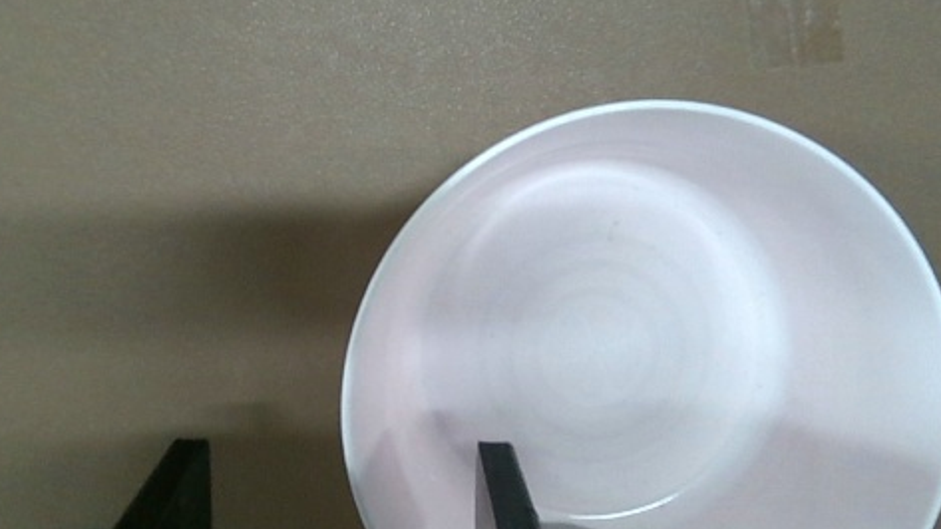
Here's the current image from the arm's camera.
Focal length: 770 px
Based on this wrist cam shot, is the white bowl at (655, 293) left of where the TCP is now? Nope
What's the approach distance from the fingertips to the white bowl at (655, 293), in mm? 29 millimetres
